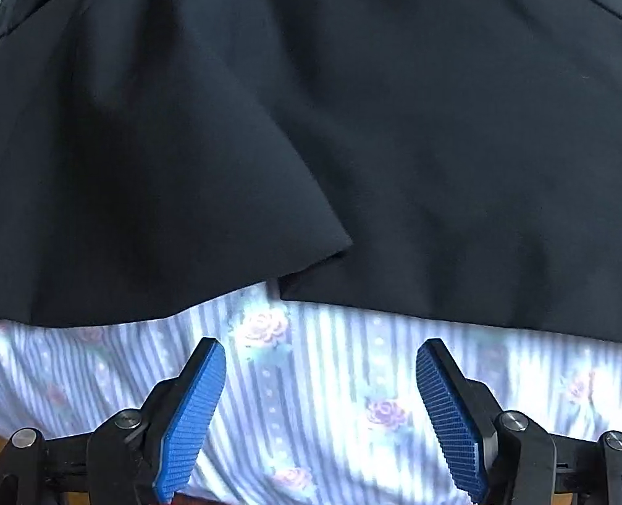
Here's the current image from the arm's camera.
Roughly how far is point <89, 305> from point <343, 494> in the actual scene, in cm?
16.4cm
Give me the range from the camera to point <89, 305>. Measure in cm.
16.7cm
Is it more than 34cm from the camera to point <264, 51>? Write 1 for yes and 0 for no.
0
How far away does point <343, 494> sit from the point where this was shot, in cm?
17.5cm
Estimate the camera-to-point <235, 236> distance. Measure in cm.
12.1cm
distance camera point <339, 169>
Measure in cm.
15.2cm
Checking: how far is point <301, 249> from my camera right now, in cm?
11.8cm
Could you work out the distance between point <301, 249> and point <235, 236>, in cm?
2.2cm
